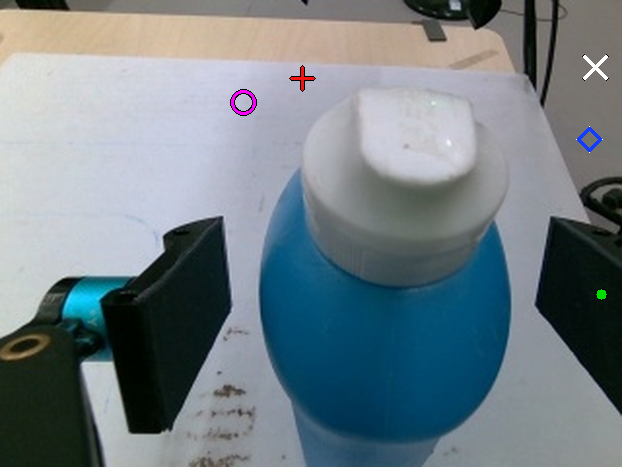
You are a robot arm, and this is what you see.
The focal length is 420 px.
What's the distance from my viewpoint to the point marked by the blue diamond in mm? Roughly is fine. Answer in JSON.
{"estimate_mm": 1480}
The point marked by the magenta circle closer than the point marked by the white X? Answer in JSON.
{"estimate": true}
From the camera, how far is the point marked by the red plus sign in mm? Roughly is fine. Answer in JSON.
{"estimate_mm": 403}
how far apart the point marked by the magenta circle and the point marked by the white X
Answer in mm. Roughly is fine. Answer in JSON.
{"estimate_mm": 2001}
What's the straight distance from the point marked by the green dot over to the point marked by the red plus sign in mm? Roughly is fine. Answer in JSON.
{"estimate_mm": 367}
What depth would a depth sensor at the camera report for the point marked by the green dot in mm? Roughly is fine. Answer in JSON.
{"estimate_mm": 78}
